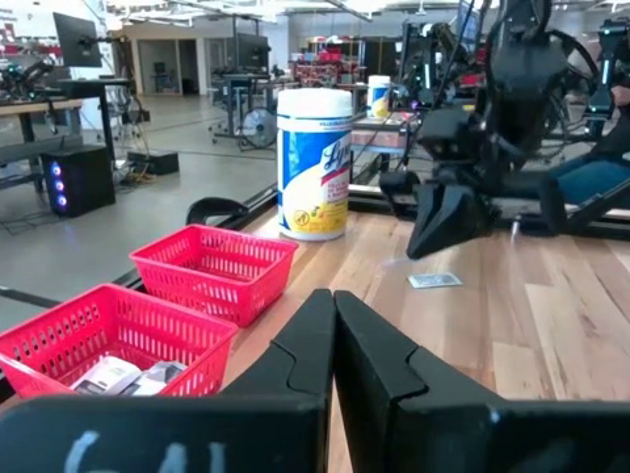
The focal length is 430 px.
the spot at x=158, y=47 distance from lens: 5.01m
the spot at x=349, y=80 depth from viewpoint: 4.54m
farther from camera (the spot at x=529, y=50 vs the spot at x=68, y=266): The spot at x=68, y=266
